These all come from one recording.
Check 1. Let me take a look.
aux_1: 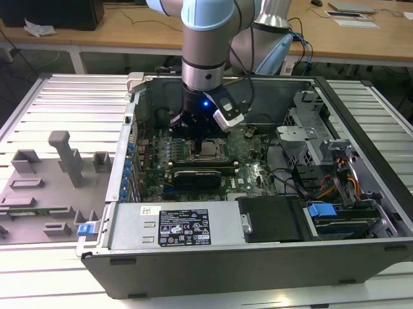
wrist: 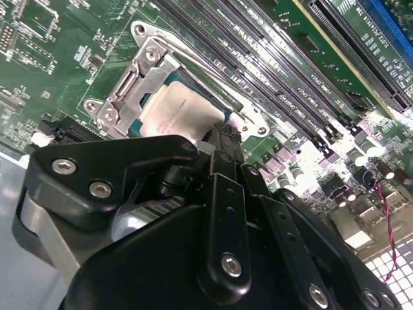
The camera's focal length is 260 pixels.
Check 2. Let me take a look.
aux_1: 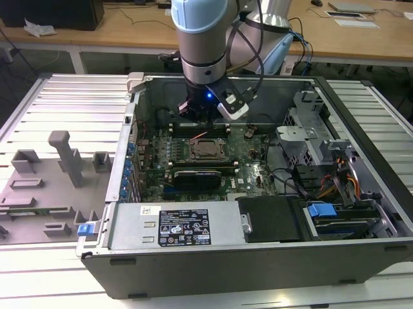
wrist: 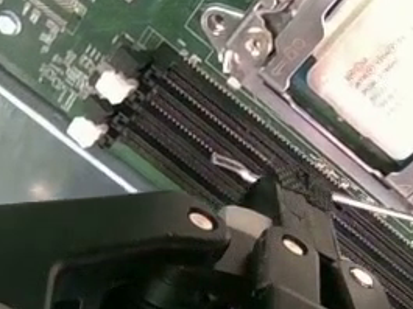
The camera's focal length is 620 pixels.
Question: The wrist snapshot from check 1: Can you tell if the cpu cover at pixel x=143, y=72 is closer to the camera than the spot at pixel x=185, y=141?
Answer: No

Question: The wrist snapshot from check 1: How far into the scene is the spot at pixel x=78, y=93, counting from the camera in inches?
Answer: 6.1 inches.

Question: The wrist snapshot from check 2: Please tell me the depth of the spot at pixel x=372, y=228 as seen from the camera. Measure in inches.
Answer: Estimated at 7.8 inches.

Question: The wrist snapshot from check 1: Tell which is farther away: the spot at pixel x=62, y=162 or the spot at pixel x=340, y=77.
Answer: The spot at pixel x=340, y=77 is the farther one.

